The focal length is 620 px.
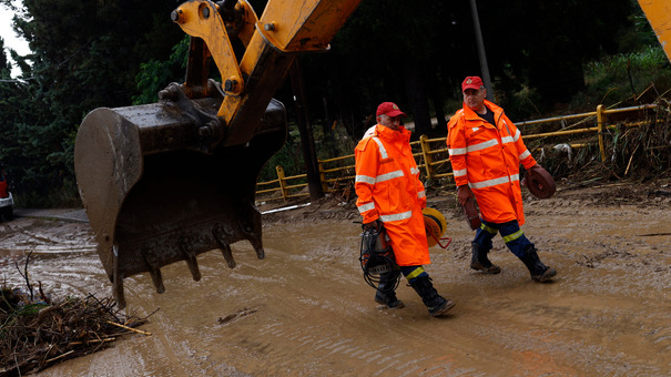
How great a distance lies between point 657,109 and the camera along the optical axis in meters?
9.43

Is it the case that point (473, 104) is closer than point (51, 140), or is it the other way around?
point (473, 104)

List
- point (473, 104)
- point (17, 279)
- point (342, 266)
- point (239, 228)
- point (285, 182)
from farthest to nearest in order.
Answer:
1. point (285, 182)
2. point (17, 279)
3. point (342, 266)
4. point (473, 104)
5. point (239, 228)

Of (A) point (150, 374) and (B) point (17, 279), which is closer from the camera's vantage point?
(A) point (150, 374)

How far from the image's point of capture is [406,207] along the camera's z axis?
5.27 metres

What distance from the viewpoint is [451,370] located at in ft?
13.3

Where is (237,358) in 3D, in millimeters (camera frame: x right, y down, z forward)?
(-770, 1350, 5108)

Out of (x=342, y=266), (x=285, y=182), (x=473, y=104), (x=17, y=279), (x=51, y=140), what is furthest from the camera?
(x=51, y=140)

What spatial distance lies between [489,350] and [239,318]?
2.79 m

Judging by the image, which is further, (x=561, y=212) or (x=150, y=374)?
(x=561, y=212)

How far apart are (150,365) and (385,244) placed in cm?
218

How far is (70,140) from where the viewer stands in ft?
83.8

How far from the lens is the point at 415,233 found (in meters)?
5.24

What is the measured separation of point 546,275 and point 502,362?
5.38 feet

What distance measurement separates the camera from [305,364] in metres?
4.71

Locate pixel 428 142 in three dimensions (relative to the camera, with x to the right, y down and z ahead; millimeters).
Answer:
(1987, -980, 13115)

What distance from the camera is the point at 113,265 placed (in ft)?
13.0

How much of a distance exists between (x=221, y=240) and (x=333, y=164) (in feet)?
37.4

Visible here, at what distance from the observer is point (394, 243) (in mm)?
5265

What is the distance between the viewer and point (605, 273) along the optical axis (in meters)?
5.43

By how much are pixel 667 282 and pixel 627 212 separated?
3.13m

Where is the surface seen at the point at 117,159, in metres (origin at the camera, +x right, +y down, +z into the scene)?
(-1.28, -0.18, 3.76)

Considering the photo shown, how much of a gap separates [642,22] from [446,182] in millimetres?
13925
